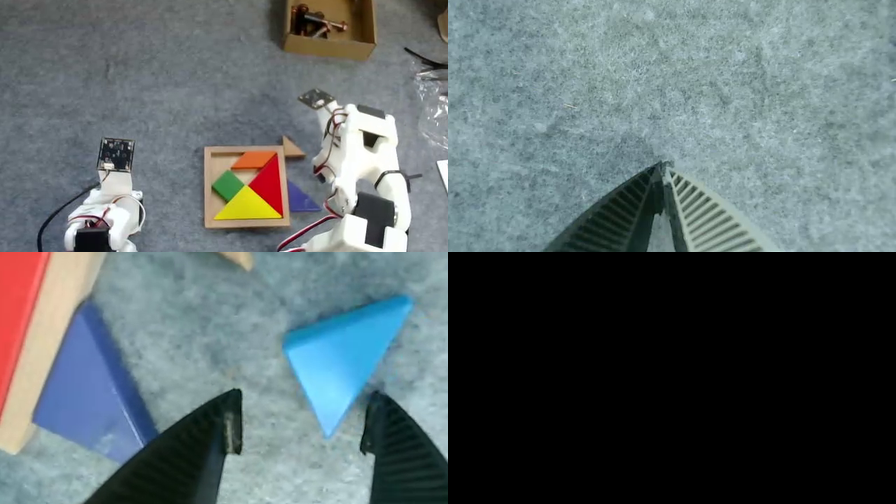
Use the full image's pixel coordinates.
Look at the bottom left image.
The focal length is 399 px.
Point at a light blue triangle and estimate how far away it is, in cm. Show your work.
Location: (344, 358)
Edges: (305, 326), (374, 370)
Size in pixels = sqrt((374 - 305)^2 + (370 - 326)^2) = 82 px
Actual size: about 2.2 cm
Distance from the camera = focal length * actual size / size in pixels = 399 * 2.2 / 82 = 10.7 cm
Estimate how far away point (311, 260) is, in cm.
10.2
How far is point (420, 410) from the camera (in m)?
0.120
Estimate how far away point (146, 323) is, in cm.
11.7
